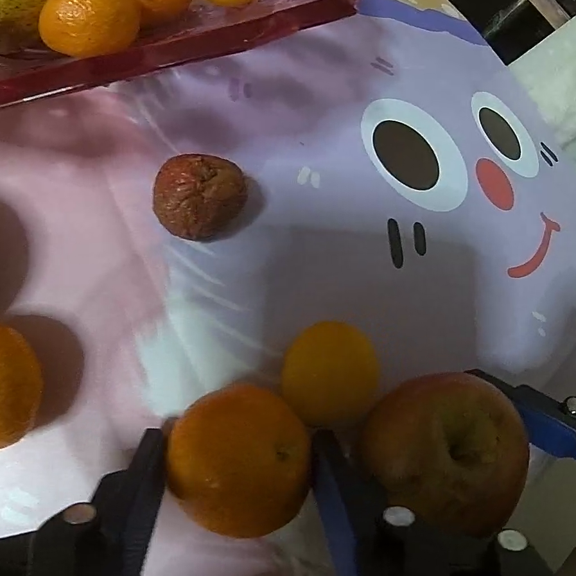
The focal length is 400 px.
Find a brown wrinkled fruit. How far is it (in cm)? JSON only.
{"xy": [199, 196], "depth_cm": 11.6}
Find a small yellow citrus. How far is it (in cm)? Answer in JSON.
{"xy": [331, 372], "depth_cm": 11.6}
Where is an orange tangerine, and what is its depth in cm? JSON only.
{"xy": [239, 460], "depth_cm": 9.9}
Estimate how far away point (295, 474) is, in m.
0.104
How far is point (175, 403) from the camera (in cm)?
13.2
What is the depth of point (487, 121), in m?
0.185
